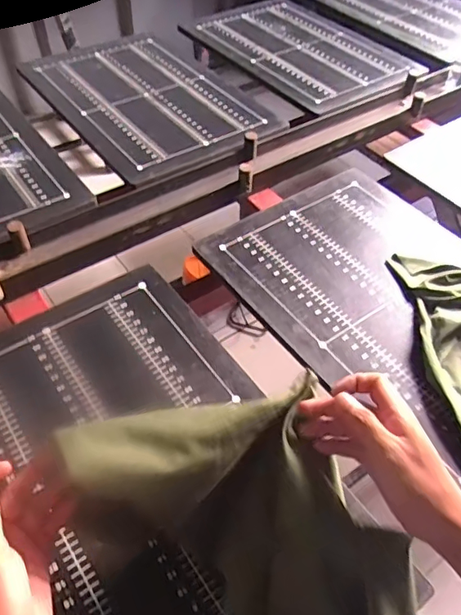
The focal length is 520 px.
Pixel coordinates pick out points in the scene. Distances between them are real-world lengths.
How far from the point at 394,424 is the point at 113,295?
1.668ft

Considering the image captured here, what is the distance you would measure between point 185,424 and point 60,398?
0.347 meters

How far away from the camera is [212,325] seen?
1769 millimetres

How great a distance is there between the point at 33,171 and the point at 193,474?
77.0cm

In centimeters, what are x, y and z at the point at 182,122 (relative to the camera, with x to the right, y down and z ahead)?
(-10.3, -40.0, 111.0)

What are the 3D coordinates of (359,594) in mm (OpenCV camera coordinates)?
(103, 230, 416)

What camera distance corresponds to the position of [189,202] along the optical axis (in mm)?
932

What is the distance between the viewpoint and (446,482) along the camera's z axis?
1.251 ft

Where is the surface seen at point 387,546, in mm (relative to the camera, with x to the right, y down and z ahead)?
(129, 196, 425)

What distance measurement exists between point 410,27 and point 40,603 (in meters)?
1.613

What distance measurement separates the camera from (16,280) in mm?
801

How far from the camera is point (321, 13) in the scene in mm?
1474

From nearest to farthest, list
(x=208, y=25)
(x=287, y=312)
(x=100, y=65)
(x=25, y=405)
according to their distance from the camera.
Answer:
(x=25, y=405) → (x=287, y=312) → (x=100, y=65) → (x=208, y=25)

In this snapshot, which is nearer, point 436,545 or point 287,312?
point 436,545

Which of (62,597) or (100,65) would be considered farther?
(100,65)

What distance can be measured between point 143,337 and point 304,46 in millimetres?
992

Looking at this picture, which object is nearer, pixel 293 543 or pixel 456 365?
pixel 293 543

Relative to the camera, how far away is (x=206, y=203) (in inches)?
36.75

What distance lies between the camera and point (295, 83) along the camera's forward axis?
1.225 m

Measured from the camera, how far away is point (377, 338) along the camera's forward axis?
75.9 centimetres

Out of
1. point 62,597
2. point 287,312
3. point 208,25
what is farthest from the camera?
point 208,25

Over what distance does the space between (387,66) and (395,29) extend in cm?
25.0

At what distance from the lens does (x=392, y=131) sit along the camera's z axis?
1215mm
